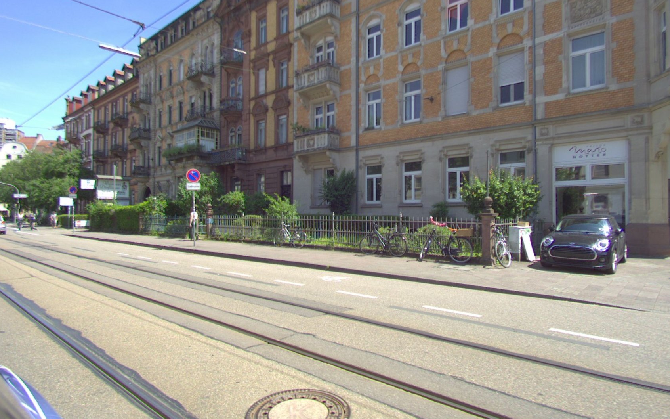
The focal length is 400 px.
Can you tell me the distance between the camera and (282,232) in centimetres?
1691

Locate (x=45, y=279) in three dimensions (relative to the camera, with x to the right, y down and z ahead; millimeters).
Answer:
(-6452, 1521, 9044)

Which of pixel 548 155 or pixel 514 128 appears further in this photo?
pixel 514 128

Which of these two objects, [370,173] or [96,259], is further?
[370,173]

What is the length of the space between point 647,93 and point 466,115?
655 centimetres

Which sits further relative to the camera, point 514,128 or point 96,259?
point 514,128

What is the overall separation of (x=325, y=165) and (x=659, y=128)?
1576 cm

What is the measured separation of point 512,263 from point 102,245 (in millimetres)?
19861

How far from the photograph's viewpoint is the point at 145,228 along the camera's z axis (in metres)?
27.1

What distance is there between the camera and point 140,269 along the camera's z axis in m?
10.6

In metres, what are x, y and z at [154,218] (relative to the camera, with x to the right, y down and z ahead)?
(-12.52, 0.58, 27.86)

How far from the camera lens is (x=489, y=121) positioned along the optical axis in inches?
667

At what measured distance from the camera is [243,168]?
29225 mm

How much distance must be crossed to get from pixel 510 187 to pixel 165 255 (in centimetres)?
1265

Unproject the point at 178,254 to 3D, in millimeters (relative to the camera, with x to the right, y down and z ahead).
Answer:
(-6071, 1709, 15615)

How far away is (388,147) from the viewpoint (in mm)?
20596

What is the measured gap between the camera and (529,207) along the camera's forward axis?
13.2 metres

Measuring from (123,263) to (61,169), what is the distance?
43.8m

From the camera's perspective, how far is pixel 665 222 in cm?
1296

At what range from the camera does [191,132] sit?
33.4 m

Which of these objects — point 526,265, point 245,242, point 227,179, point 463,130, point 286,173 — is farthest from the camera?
point 227,179

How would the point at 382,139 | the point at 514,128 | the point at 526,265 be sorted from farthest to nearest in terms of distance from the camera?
the point at 382,139
the point at 514,128
the point at 526,265

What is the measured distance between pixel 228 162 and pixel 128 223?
8.11 m
